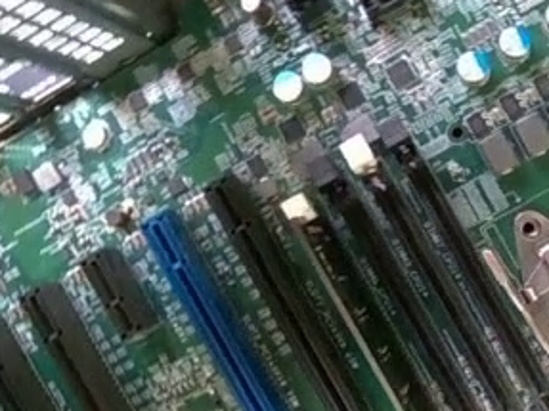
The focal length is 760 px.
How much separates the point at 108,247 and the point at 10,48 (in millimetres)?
62

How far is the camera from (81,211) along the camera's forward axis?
0.228 m

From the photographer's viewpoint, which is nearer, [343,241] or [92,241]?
[343,241]

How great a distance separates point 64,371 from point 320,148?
0.095m

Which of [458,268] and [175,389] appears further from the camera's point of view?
[175,389]

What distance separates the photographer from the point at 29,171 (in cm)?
23.2

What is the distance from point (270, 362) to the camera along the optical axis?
0.703 ft

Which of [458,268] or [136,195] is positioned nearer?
[458,268]

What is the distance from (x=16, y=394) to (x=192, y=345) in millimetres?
50

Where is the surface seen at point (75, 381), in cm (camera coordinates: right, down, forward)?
(-5.4, 4.9, 21.9)

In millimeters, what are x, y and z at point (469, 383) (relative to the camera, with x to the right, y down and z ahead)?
(53, 48, 197)

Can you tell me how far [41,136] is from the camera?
23.1 centimetres

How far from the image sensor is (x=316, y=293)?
211 mm

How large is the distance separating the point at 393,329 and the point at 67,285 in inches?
3.75

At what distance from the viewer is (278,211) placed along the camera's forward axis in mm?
213

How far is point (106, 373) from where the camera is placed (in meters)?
0.224

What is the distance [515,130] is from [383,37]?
0.044 meters

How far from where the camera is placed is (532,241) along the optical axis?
19.5 cm

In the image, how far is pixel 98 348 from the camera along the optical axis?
227 mm

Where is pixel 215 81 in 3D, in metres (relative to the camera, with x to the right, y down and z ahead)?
(-0.016, -0.035, 0.219)

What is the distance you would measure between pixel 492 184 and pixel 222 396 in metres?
0.097
